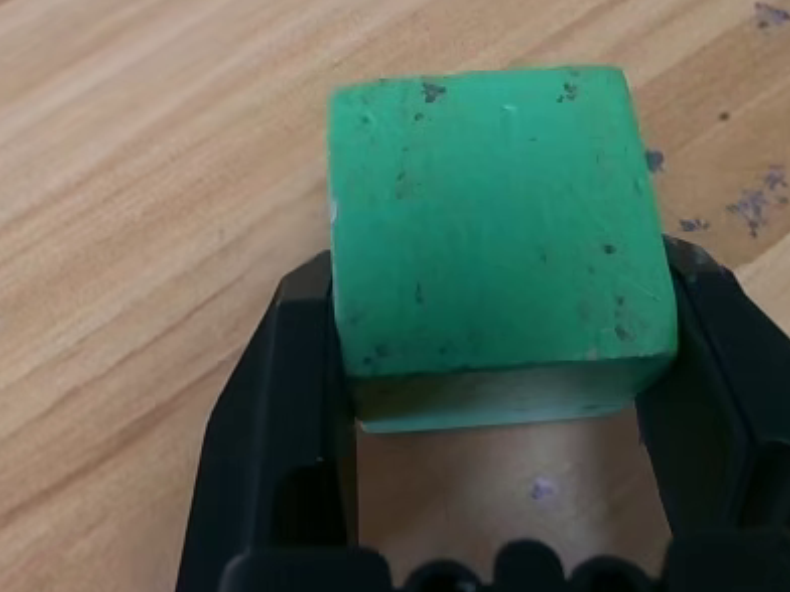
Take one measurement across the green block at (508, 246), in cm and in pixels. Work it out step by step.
Actual span ≈ 3.9 cm
Edge pixels: (333, 260), (660, 234)
Span in pixels = √((660 − 333)² + (260 − 234)²) = 328 px
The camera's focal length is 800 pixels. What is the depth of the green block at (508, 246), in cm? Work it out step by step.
Distance from the camera = focal length × actual span / span in pixels = 800 × 3.9 / 328 = 9.5 cm
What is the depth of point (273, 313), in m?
0.101
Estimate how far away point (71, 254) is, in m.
0.146
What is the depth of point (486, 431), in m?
0.127
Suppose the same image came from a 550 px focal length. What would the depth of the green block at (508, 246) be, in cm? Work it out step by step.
Distance from the camera = focal length × actual span / span in pixels = 550 × 3.9 / 328 = 6.5 cm
